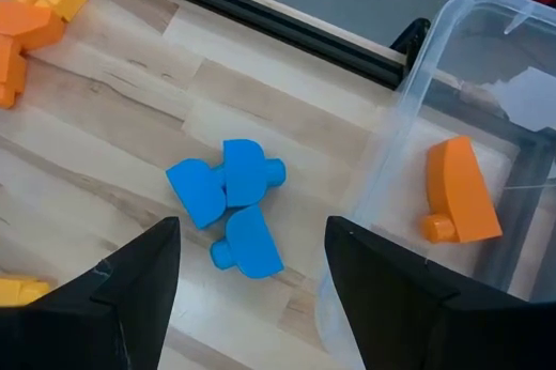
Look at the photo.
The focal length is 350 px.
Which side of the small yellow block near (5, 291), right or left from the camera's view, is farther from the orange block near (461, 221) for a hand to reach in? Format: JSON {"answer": "left"}
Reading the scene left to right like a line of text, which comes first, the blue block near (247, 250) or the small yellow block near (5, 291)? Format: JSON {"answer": "the small yellow block"}
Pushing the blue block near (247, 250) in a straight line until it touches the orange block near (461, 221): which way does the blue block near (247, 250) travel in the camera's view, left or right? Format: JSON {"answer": "right"}
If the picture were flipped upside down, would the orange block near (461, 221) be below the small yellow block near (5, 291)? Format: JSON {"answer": "yes"}
